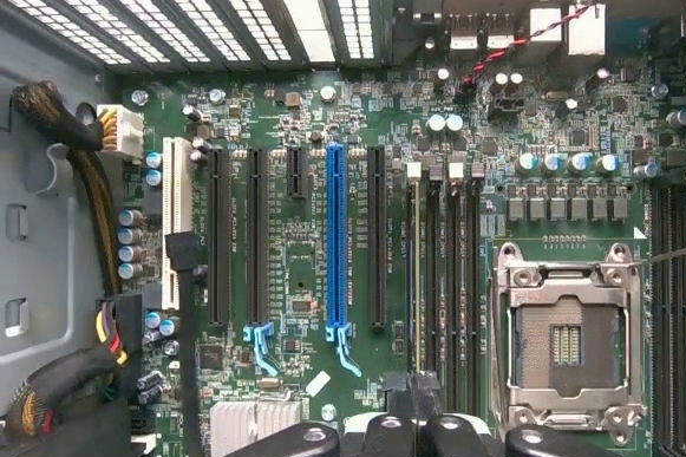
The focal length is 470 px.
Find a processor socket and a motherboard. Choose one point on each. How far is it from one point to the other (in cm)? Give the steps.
Processor socket: at (568, 324), depth ≈ 23.4 cm
Motherboard: at (452, 227), depth ≈ 23.8 cm
Gap across the image ≈ 7.6 cm
Depth gap = 23.8 − 23.4 = 0.4 cm
Total distance = √(gap across the image² + depth gap²) = √(7.6² + 0.4²) = 7.6 cm
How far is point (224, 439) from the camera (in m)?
0.231
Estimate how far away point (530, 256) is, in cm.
23.8
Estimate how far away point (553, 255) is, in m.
0.237
